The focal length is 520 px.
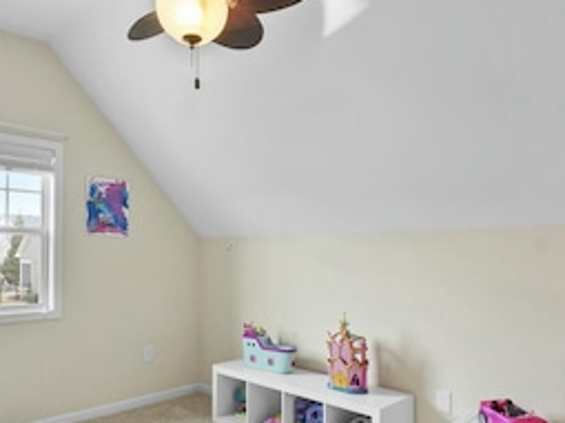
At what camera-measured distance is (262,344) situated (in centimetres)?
351

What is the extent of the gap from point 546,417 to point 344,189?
1570mm

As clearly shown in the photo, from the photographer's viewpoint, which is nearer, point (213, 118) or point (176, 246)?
point (213, 118)

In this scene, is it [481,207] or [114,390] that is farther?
[114,390]

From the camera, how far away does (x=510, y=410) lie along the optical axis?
7.80 ft

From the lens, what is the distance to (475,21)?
6.68 feet

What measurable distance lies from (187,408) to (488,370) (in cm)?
225

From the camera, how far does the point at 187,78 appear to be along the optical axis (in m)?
3.06

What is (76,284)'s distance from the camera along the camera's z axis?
3.58 metres

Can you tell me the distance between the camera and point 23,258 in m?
3.42

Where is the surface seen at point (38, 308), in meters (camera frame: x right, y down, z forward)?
(-1.64, 0.67, 3.37)

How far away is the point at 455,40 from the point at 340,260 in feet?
5.36

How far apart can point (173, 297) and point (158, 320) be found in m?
0.23

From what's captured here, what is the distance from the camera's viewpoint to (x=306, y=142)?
295 centimetres

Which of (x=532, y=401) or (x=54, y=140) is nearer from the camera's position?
(x=532, y=401)

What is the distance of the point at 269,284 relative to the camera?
3.80m

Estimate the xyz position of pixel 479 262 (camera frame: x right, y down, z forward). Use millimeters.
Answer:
(1042, 291, 2770)

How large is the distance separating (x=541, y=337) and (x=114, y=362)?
284 cm

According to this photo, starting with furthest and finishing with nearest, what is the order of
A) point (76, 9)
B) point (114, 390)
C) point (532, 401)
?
point (114, 390), point (76, 9), point (532, 401)

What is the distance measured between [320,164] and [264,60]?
0.68 meters

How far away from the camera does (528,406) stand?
8.27 ft

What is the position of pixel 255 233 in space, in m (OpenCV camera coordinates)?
(-0.21, 0.19, 3.91)

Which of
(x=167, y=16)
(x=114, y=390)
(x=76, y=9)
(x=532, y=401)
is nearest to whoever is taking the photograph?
(x=167, y=16)
